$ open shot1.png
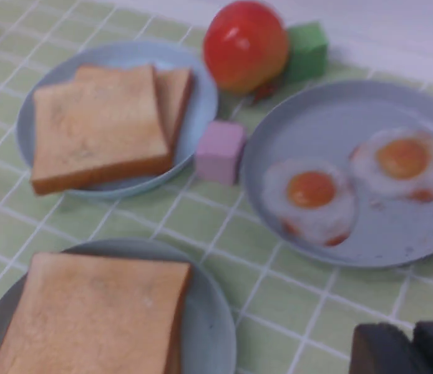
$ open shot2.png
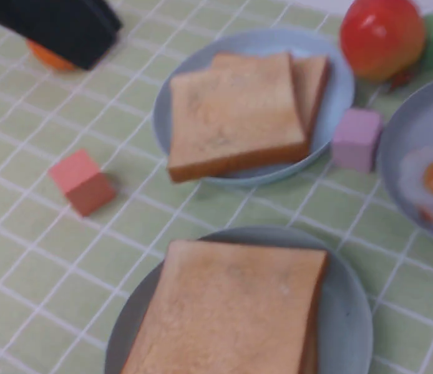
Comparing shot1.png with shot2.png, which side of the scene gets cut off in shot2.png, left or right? right
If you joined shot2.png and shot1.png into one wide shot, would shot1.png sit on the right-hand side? yes
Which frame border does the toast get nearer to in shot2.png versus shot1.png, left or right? right
